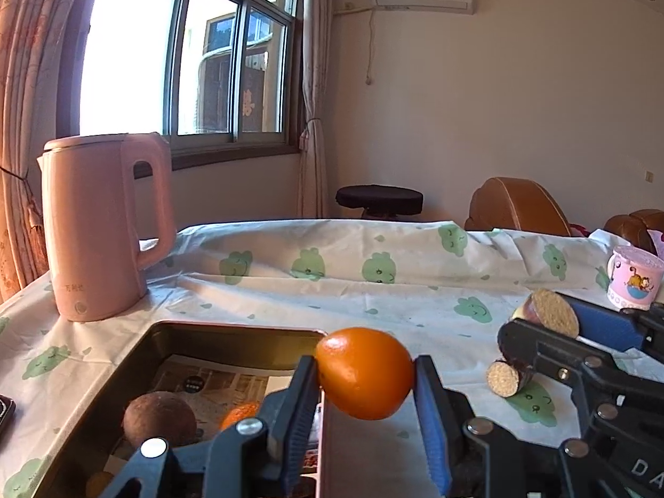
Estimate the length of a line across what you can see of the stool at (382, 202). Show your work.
True span ≈ 58.0 cm
Opposite edges: (335, 198), (422, 206)
Span in pixels = √((422 - 335)² + (206 - 198)²) = 87 px
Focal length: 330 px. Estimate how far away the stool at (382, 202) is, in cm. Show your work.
Depth = focal length · true span / span in pixels = 330 · 58.0 / 87 = 220.0 cm
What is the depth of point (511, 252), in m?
0.455
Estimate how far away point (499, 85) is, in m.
2.010
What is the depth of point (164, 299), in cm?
34.7
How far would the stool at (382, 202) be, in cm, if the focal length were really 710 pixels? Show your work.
Depth = focal length · true span / span in pixels = 710 · 58.0 / 87 = 473.3 cm
